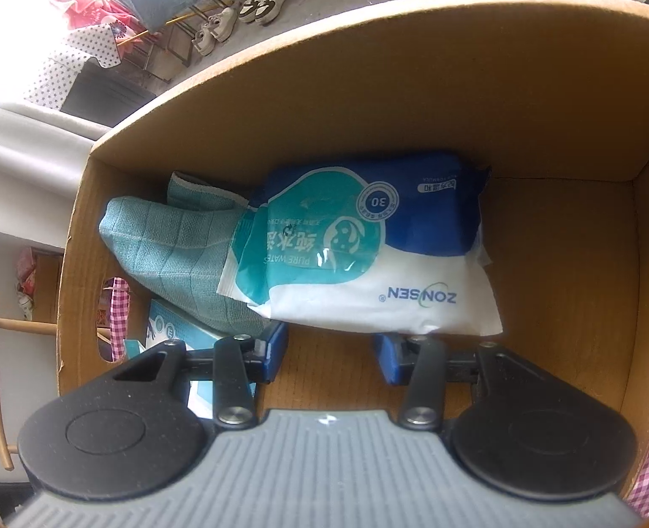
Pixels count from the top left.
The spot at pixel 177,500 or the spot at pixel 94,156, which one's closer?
the spot at pixel 177,500

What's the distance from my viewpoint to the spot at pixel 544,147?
113 mm

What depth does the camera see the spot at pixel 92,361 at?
205 mm

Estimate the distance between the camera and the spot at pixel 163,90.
1393 mm

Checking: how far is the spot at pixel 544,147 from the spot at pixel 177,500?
176 mm

